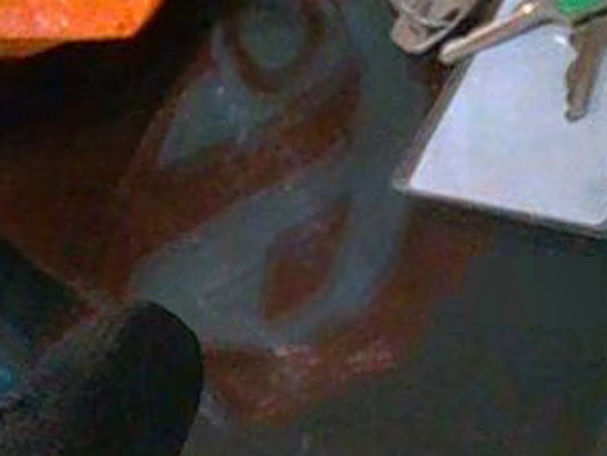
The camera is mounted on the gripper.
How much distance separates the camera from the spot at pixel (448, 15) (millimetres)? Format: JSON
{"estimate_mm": 248}
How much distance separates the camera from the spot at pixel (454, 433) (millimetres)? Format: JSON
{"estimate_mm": 189}
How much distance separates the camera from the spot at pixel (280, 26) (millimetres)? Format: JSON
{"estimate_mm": 288}
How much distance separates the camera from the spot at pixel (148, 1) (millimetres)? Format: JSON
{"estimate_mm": 288}
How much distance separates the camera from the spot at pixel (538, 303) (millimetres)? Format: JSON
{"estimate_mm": 197}
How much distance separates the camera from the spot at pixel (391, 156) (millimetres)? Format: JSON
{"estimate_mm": 237}
